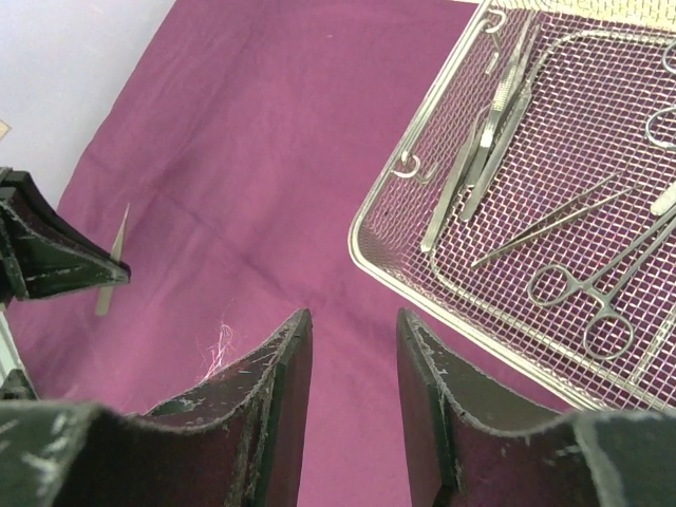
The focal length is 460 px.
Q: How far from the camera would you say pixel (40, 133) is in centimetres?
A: 72.1 centimetres
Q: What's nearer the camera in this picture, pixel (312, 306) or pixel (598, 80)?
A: pixel (598, 80)
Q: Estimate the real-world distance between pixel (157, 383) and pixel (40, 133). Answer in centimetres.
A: 48.5 centimetres
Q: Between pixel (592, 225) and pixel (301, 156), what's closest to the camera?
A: pixel (592, 225)
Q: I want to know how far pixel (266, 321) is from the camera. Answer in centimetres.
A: 41.1 centimetres
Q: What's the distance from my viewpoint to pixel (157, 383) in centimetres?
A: 47.1 centimetres
